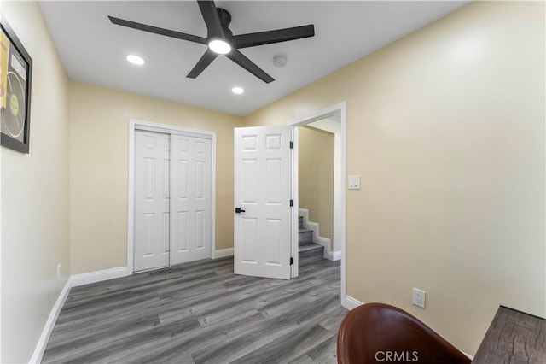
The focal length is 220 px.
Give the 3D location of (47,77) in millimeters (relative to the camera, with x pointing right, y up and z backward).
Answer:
(-1797, 832, -1786)

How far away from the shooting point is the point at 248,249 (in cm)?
311

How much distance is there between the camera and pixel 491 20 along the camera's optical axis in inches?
56.4

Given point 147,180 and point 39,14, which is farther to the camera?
point 147,180

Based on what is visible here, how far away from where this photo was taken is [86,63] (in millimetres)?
2299

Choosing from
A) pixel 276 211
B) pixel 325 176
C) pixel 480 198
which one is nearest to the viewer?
pixel 480 198

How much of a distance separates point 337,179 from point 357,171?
176cm

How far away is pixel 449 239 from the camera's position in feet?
5.29

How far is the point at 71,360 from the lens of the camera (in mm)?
1572

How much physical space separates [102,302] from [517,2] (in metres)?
4.10

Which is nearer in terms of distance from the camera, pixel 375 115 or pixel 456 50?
pixel 456 50

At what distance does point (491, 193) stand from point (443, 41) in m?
1.13

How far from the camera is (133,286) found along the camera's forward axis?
2.72 meters

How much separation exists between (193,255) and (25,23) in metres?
3.11

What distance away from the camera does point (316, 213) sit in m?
4.17

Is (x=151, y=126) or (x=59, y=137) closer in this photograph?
(x=59, y=137)

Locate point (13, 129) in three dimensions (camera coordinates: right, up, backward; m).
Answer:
(-1.33, 0.27, -1.15)

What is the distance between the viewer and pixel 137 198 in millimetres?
3160

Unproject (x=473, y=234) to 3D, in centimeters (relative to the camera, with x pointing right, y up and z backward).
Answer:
(134, -35, -150)

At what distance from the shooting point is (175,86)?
112 inches

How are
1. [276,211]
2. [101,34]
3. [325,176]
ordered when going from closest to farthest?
1. [101,34]
2. [276,211]
3. [325,176]

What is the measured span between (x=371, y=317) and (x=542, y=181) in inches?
49.8

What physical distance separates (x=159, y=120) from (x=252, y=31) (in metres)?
2.09
